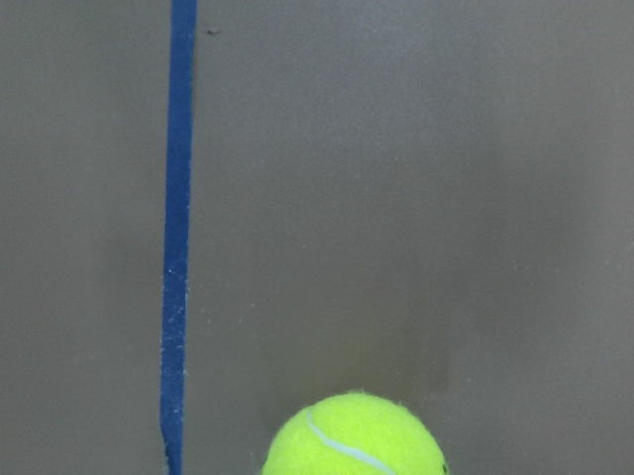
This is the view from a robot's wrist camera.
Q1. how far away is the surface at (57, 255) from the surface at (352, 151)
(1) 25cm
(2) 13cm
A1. (2)

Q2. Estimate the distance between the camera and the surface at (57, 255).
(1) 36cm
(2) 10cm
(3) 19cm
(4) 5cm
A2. (3)

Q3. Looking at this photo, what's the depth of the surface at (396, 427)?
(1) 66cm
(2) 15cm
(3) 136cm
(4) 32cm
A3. (2)

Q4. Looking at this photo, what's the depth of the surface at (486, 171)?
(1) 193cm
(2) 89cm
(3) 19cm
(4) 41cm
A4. (3)

